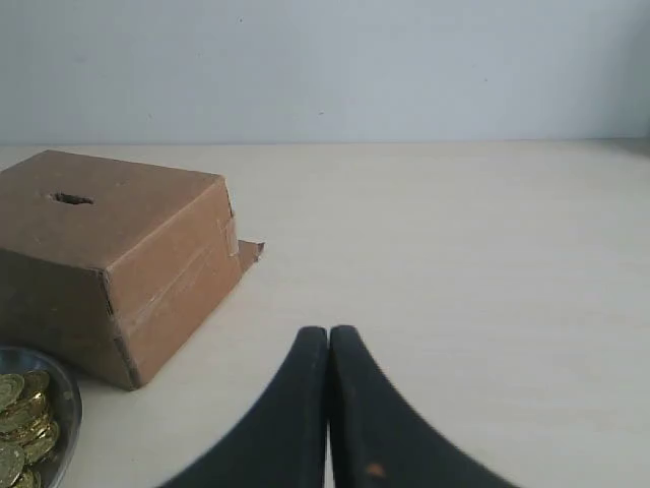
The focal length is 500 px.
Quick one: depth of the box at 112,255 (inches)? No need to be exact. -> That's 12 in.
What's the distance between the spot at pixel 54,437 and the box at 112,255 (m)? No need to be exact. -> I'd say 0.12 m.
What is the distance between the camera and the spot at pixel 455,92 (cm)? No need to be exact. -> About 64 cm.
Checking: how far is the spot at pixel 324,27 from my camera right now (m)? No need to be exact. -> It's about 0.61 m away.
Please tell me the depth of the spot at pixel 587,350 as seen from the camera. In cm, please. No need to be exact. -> 36 cm, roughly.
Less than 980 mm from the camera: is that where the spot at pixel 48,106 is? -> yes
